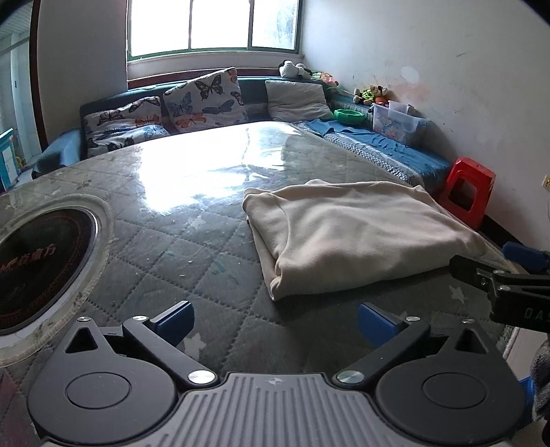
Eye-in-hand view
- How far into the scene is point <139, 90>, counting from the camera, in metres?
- 1.50 metres
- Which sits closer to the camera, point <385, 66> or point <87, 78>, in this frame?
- point <87, 78>
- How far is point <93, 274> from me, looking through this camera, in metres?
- 0.20 metres
